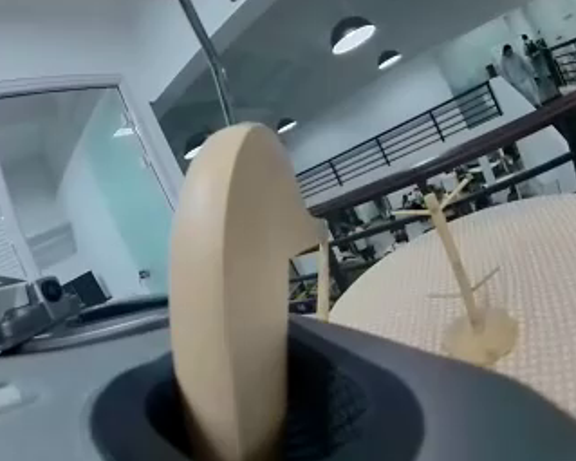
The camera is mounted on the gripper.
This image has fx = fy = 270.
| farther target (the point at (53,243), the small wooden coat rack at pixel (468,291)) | the point at (53,243) |
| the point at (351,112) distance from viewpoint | 21.3 feet |
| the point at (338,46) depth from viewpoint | 7.9 feet |
